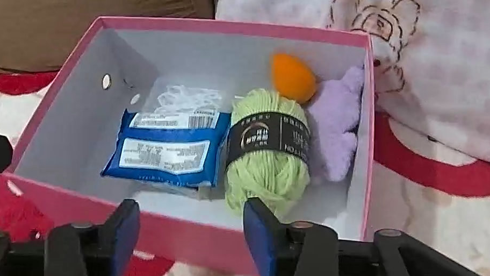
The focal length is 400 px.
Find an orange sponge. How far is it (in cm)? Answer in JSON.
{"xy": [294, 79], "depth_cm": 36.2}
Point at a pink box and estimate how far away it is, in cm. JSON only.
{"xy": [64, 148], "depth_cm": 38.1}
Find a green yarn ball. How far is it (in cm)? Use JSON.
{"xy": [273, 177], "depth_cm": 31.3}
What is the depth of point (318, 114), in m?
0.364
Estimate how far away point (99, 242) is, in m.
0.094
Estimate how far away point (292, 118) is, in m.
0.341
